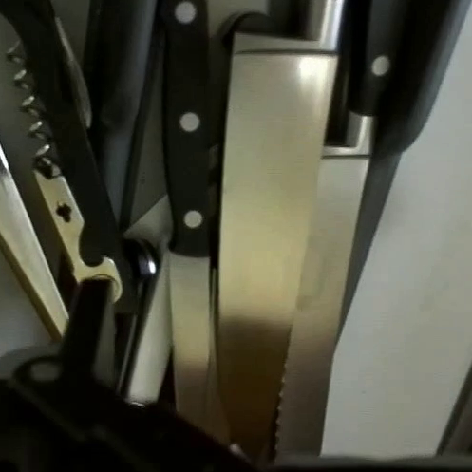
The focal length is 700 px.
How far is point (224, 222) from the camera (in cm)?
27.2
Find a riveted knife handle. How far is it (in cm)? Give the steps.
Position in the image: (183, 1)
Edges: (163, 119), (211, 118)
Apparent span = √((211 − 163)² + (119 − 118)²) = 48 px
Physical span ≈ 1.7 cm
Depth = focal length × physical span ÷ apparent span = 700 × 1.7 ÷ 48 = 24.8 cm
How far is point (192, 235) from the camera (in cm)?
27.4
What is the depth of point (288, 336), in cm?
30.1
